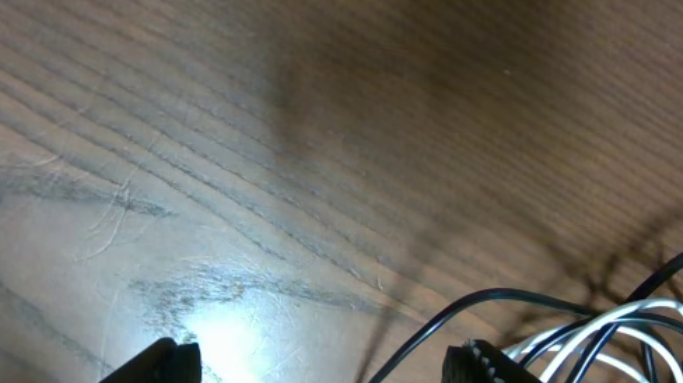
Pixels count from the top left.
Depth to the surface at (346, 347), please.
About 18.0 cm.
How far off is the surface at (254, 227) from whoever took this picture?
About 16.6 cm.
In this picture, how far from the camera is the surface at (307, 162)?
About 16.3 cm.
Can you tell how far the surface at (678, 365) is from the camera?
About 19.2 cm.
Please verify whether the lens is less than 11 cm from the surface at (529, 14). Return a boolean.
False
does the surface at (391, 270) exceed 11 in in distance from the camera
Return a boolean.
False
